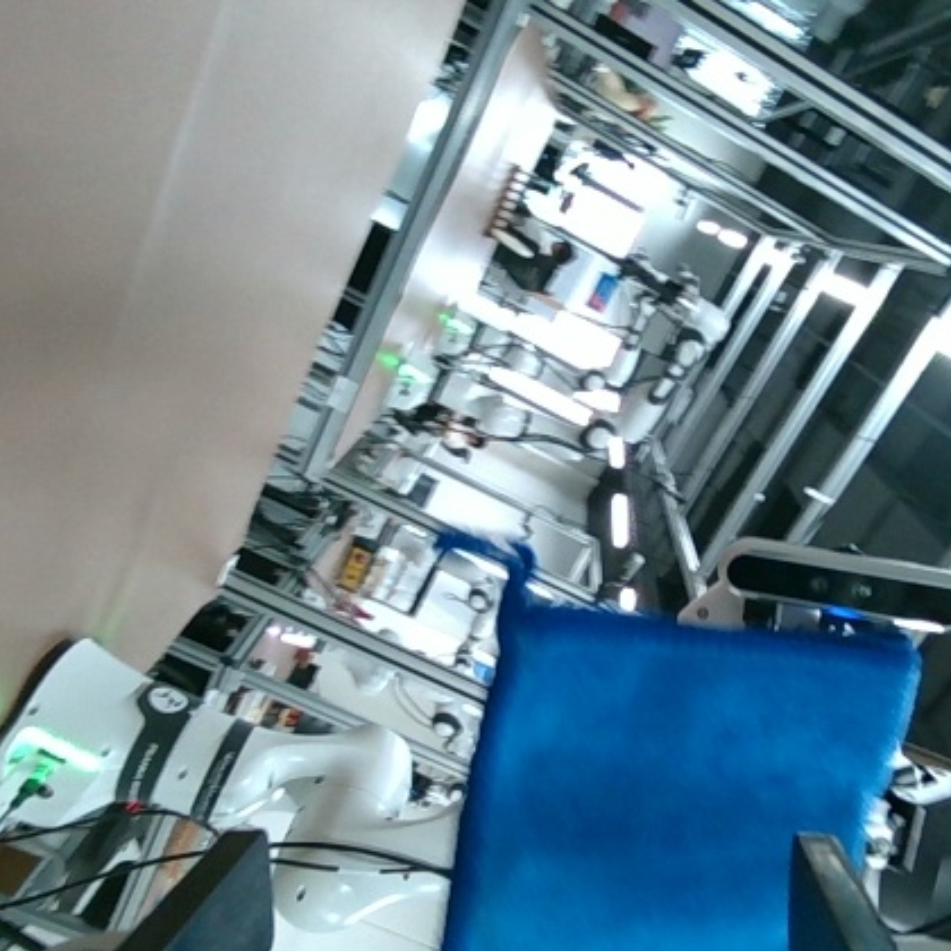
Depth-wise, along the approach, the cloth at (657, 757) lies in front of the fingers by 0.062 m.
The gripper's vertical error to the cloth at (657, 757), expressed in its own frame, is 0.004 m up.
